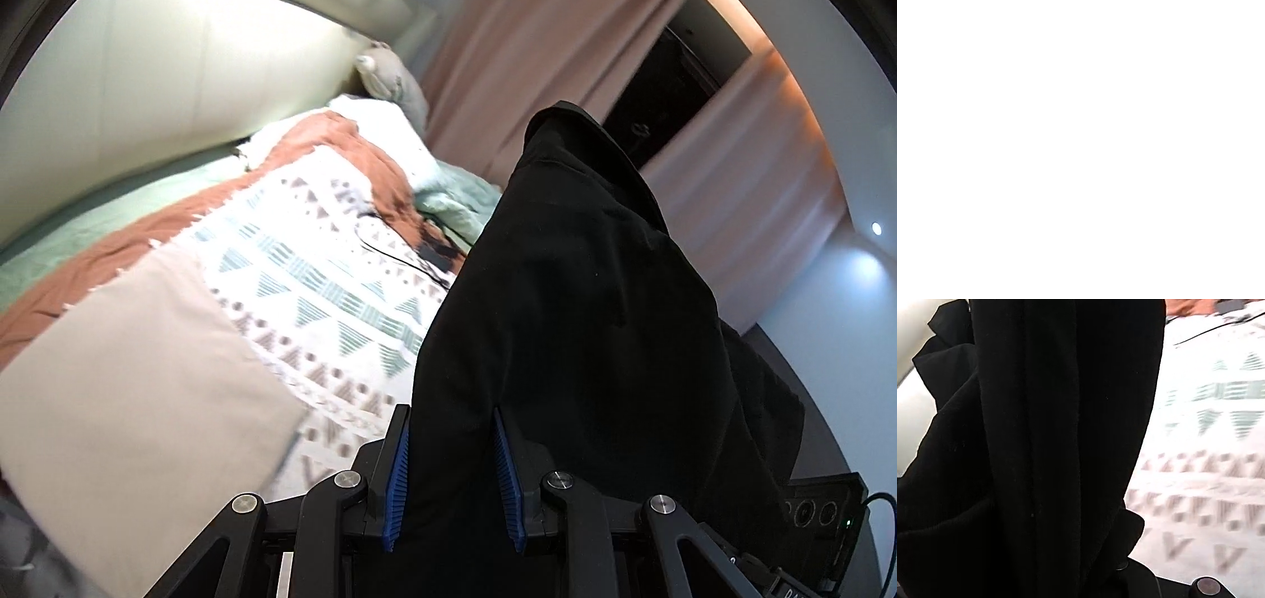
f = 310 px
Input: please estimate depth for the small box at pixel 1231,300
Roughly is fine. Use a full sentence.
Output: Along the camera's viewing axis, the small box at pixel 1231,300 is 70 centimetres out.
Input: Tell me the distance between the camera and point 1173,552. Roughly is fine. Use a full sentence.
Output: Point 1173,552 sits 41 centimetres from the camera.
Input: I want to know how far point 920,299 is from the camera. Roughly is fine. Use a full sentence.
Output: The distance between the lens and point 920,299 is 80 centimetres.
Input: How far is point 1194,370 from me, looking through this camera? Roughly is fine. Use a full sentence.
Output: From where the picture was taken, point 1194,370 is about 65 centimetres away.
